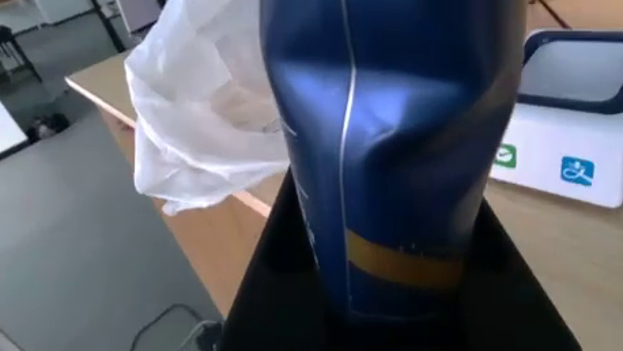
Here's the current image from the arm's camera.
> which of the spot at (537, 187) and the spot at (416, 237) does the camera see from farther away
The spot at (537, 187)
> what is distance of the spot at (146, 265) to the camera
77.2 in
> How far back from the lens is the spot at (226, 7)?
19.1 in
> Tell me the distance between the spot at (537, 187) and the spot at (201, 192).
9.0 in
